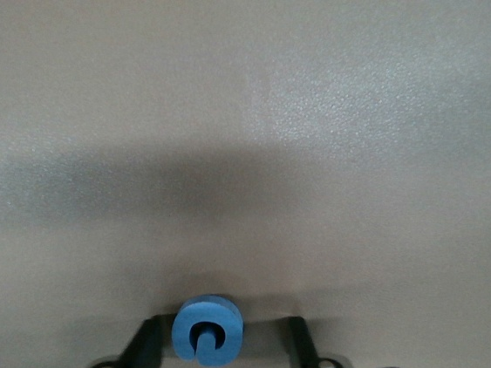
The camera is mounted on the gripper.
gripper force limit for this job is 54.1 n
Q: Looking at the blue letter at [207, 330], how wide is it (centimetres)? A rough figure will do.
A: ~3cm
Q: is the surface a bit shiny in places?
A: yes, it has a glossy patch where light reflects.
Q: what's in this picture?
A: a plain greyish-beige surface with a curved blue object between two dark gripper fingers at the bottom edge.
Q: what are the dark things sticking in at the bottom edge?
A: gripper fingers
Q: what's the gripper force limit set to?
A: the gripper force limit is 54.1 n.
